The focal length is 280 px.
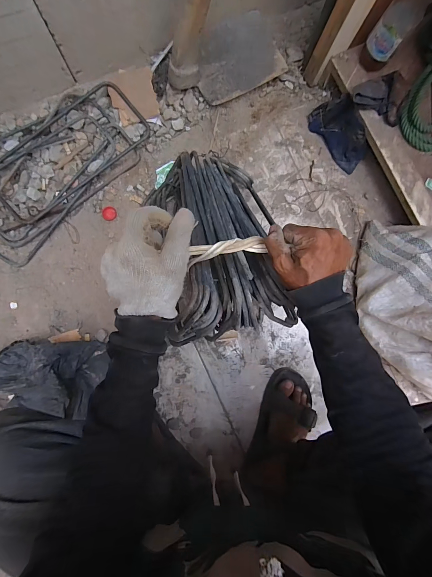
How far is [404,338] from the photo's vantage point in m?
0.605

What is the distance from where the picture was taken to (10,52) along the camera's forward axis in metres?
0.529

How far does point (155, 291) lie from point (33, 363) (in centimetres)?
41.3

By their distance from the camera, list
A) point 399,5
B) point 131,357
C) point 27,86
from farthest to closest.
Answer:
point 27,86, point 399,5, point 131,357

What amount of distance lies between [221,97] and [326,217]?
0.369 metres

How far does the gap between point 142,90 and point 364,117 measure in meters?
0.496

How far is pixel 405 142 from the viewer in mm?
622

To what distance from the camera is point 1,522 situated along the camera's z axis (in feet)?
0.858

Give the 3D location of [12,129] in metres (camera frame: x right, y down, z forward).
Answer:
(-0.457, -0.356, 0.637)

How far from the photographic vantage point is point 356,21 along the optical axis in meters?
0.566

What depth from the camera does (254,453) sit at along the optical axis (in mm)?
609

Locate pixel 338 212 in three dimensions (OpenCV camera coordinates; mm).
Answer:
(297, -184, 685)

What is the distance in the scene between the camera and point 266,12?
2.165ft

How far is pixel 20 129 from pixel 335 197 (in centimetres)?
74.6

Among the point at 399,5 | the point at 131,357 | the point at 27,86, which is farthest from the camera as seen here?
the point at 27,86

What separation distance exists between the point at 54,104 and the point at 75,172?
0.159m

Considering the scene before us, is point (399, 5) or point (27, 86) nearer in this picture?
point (399, 5)

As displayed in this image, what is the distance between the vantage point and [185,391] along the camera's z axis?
0.634 meters

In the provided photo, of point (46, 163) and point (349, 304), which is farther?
point (46, 163)

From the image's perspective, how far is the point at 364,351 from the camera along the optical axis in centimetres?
31.1

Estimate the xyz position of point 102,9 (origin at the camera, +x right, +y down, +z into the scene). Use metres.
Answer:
(-0.208, -0.512, 0.519)

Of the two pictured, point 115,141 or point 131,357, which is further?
point 115,141

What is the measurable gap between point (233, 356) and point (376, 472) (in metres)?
0.380
